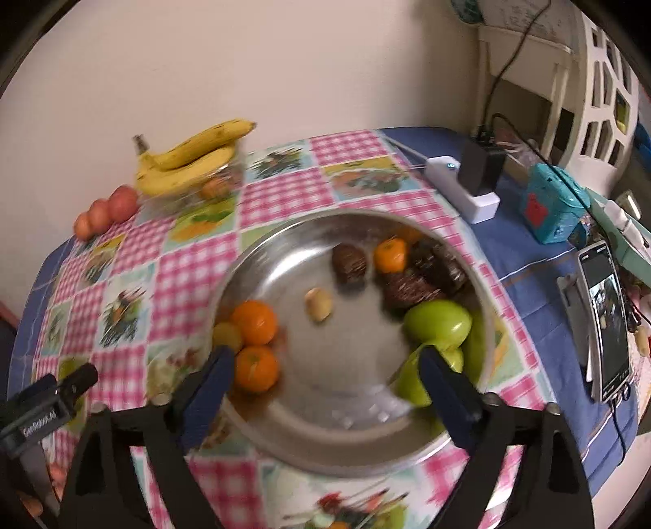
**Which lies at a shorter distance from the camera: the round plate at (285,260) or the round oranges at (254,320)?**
Should be the round oranges.

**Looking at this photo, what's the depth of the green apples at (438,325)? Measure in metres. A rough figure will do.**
Maybe 0.17 m.

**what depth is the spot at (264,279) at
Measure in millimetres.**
The depth is 239 mm.

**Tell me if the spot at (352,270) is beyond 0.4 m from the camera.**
no

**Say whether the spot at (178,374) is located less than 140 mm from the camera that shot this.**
no

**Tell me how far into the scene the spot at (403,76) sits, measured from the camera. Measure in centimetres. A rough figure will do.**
Somewhere near 35 cm.

